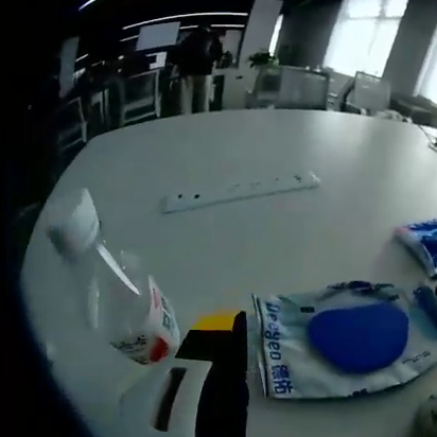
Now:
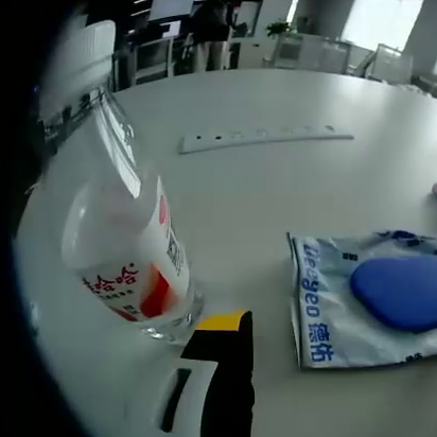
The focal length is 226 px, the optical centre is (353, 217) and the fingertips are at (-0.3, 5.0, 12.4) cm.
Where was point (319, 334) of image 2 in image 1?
[281, 373]
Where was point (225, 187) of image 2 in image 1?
[204, 248]
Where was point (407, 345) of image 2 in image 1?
[355, 382]
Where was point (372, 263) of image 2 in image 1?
[327, 314]
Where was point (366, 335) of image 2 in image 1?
[319, 374]
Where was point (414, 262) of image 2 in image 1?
[366, 310]
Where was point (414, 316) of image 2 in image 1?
[363, 358]
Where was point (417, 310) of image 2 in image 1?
[366, 352]
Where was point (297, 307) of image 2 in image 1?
[262, 352]
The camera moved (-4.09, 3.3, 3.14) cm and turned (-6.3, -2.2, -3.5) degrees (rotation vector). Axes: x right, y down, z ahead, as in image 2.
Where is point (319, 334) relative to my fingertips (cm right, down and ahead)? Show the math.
Same point in image 1: (281, 373)
Lens distortion: too large to triangulate
Depth ≈ 13.6 cm
Right of the camera ≈ -2.3 cm
Down from the camera ≈ 7.8 cm
Offset = (right, down, depth) - fingertips = (-2.3, 7.8, 13.6) - (-0.3, 5.0, 12.4) = (-2.0, 2.8, 1.2) cm
Between the fingers? no
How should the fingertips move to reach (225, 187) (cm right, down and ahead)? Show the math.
Same point in image 1: (204, 248)
Lens distortion: too large to triangulate
Depth ≈ 21.8 cm
Right of the camera ≈ -14.2 cm
Down from the camera ≈ -3.4 cm
Offset = (right, down, depth) - fingertips = (-14.2, -3.4, 21.8) - (-0.3, 5.0, 12.4) = (-13.9, -8.4, 9.4) cm
Between the fingers? no
